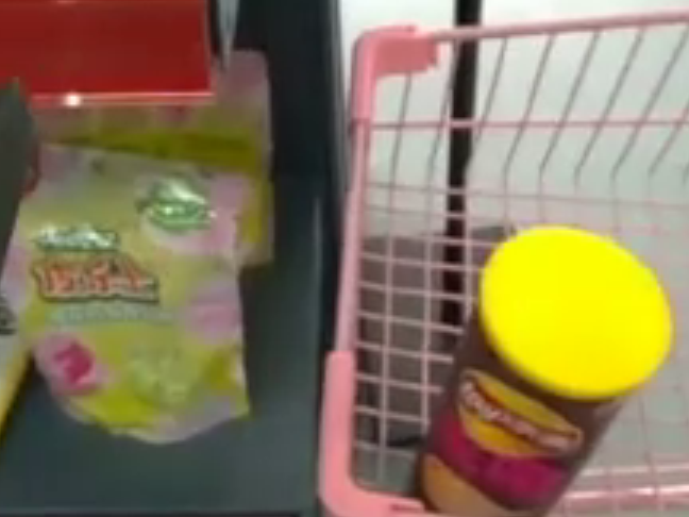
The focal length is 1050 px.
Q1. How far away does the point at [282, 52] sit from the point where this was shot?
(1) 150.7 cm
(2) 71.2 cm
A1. 2

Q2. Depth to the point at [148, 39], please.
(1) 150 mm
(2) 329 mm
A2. 2

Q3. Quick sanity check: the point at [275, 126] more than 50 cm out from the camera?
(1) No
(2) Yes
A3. 2

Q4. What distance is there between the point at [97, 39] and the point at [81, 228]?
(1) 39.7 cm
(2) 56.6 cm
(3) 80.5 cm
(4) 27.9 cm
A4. 4

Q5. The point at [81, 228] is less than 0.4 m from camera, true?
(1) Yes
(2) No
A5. 2

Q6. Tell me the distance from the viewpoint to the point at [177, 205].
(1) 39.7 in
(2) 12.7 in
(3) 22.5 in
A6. 3

